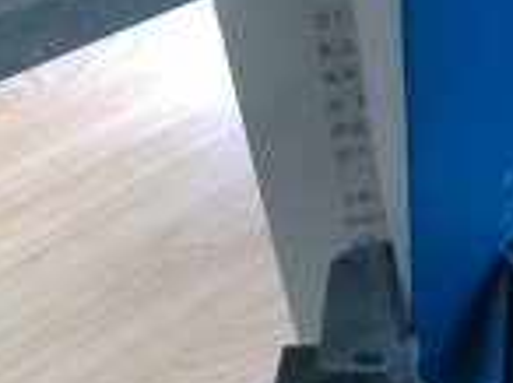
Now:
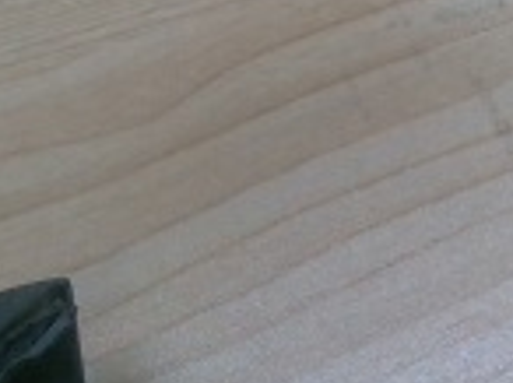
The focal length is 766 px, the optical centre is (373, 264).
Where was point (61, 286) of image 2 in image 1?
on the gripper
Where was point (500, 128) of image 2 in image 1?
out of view
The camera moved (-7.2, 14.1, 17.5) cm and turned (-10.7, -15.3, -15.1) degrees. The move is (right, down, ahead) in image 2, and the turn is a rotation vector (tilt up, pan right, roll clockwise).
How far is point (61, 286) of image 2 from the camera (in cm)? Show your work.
Match in image 1: it moves with the camera, so can't triangulate
Estimated depth: about 8.3 cm
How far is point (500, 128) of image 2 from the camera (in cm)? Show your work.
Match in image 1: out of view, so can't triangulate
Estimated depth: about 12.0 cm
